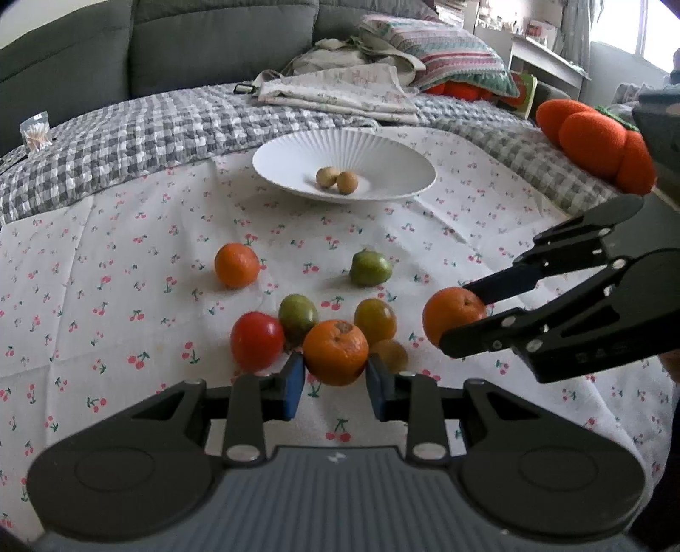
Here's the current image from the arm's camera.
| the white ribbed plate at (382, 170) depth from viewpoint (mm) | 392 |
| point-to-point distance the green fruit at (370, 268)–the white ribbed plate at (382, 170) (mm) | 204 |
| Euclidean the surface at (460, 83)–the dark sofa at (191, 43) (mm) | 778 |
